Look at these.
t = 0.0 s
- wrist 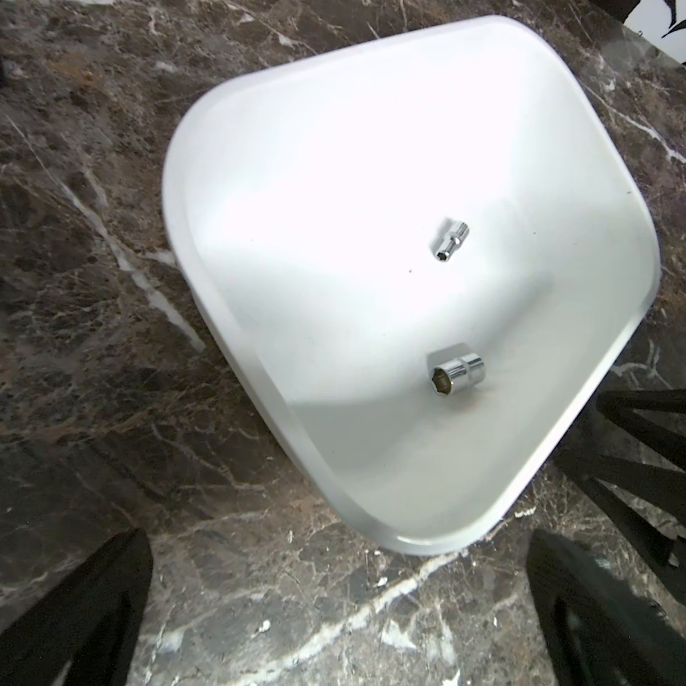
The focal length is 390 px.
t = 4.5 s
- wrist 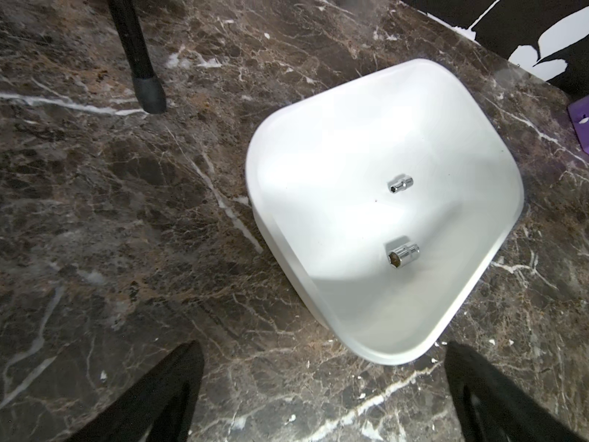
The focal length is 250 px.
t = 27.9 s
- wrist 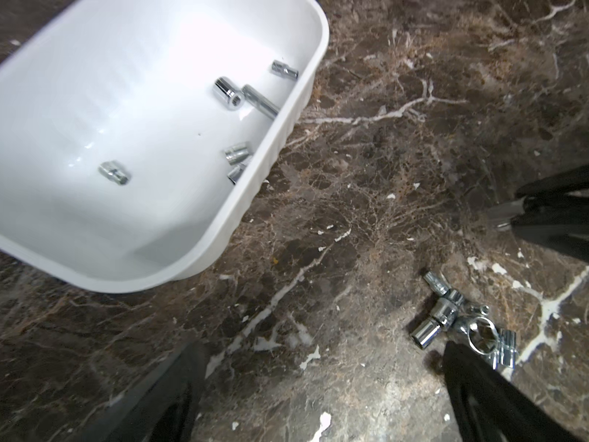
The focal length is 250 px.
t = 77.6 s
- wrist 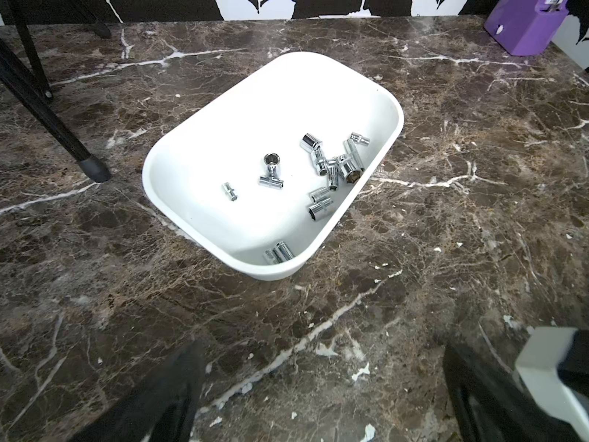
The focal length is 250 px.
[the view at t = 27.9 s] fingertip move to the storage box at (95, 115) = Left 18.9cm; up 6.4cm; forward 15.2cm.
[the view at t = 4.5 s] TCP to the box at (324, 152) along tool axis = 17.3cm.
